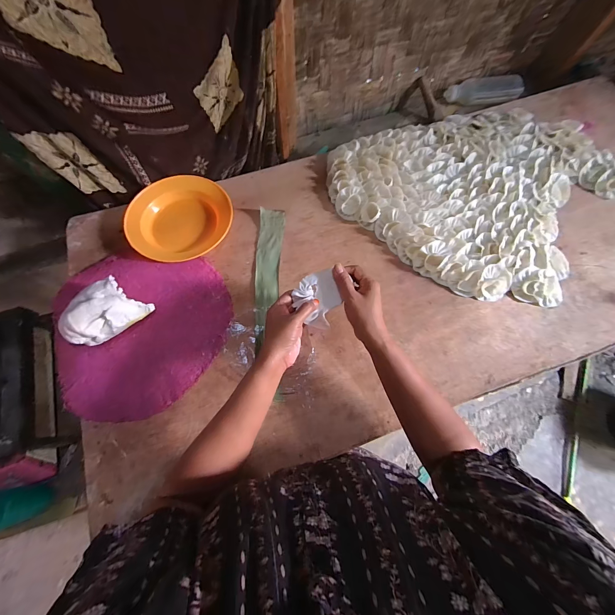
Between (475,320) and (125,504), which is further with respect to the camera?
(475,320)

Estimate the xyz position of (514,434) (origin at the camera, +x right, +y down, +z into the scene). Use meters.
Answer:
(0.978, 0.598, 1.360)

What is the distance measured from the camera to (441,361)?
0.553 metres

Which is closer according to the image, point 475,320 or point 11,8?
point 11,8

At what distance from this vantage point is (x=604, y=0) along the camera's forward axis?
70.3 centimetres

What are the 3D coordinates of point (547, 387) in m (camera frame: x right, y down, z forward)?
(1.181, 0.396, 1.417)

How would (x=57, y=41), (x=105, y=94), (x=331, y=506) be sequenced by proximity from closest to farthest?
(x=331, y=506)
(x=57, y=41)
(x=105, y=94)

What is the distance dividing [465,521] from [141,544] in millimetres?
278

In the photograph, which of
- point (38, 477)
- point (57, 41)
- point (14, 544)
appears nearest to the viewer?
point (57, 41)

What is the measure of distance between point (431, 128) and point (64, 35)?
2.377ft

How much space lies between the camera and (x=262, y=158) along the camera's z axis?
689 mm

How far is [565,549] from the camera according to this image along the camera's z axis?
19.2 centimetres

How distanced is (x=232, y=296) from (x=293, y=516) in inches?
16.11

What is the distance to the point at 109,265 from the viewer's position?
0.596m

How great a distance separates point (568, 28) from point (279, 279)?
1.038 meters

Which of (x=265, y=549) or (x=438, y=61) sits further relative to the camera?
(x=438, y=61)

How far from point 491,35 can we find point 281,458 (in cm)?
115.8

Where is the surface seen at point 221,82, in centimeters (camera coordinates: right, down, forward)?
(-15.8, -41.4, 53.1)

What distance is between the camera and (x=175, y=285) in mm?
583

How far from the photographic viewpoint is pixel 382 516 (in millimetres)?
253

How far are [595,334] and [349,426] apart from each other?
51.0 cm

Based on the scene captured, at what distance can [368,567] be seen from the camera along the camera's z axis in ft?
0.710

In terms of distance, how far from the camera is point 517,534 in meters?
0.211
